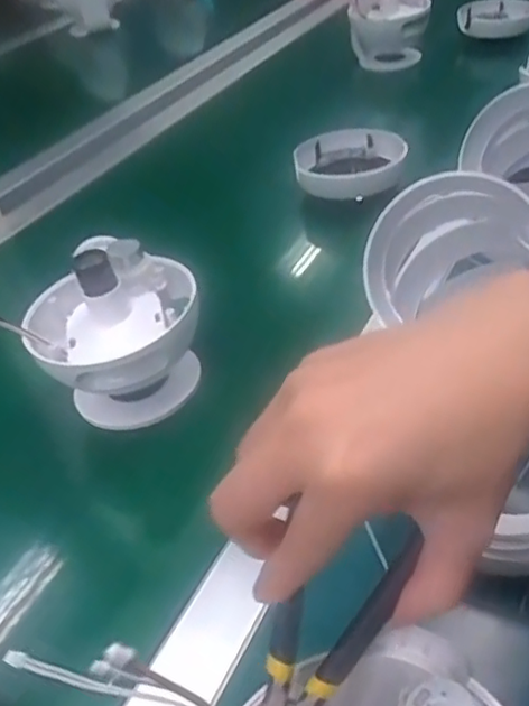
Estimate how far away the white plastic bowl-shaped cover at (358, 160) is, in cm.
73.7
